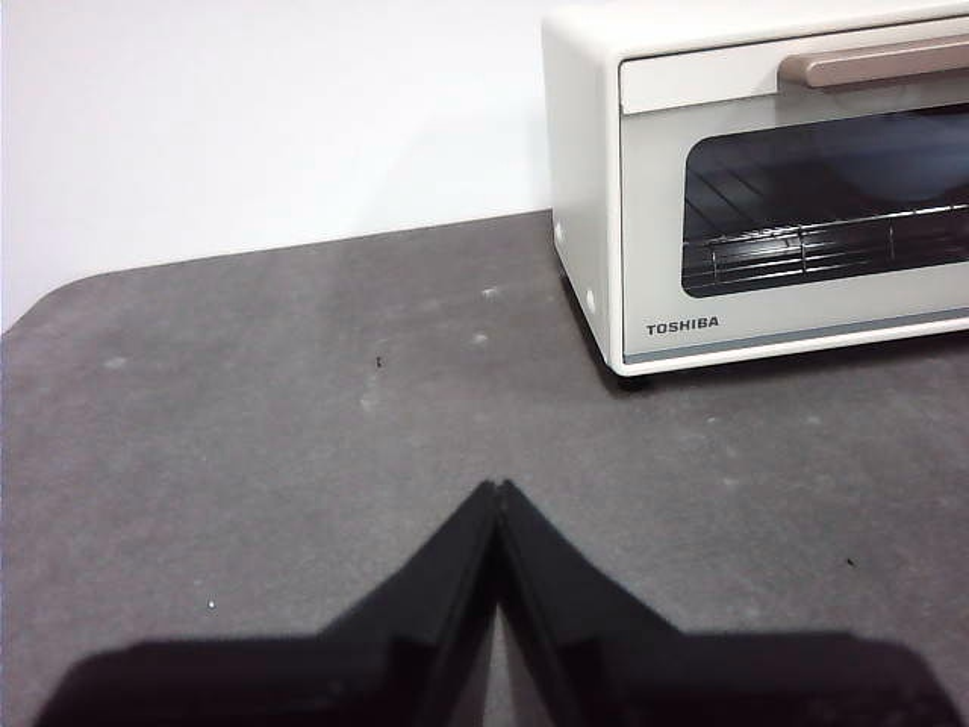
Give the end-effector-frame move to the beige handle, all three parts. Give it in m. Right: 0.192 meters / up: 0.094 meters / forward: 0.210 meters.
